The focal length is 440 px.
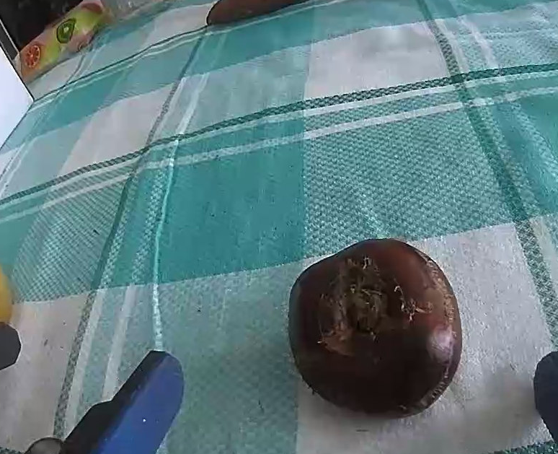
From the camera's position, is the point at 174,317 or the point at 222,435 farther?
the point at 174,317

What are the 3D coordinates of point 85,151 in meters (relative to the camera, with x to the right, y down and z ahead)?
(-0.135, -0.051, 0.284)

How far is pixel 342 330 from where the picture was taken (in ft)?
0.353

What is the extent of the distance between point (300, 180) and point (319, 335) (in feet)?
0.296

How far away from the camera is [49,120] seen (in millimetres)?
363

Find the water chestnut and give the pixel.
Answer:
(375, 325)

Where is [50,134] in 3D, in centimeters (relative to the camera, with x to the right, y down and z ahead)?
(-19.7, -7.6, 33.7)

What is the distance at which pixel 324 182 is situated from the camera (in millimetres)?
183

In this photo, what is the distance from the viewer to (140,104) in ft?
0.986

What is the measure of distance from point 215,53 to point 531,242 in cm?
26.6

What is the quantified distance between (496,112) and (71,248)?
0.219 m

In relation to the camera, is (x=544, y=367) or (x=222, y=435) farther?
(x=222, y=435)

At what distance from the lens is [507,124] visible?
168 mm

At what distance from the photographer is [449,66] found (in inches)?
8.23

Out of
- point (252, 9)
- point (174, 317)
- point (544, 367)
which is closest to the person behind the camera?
point (544, 367)

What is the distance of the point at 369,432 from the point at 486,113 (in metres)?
0.144

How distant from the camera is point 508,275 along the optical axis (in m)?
0.126

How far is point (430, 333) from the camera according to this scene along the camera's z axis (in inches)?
3.89
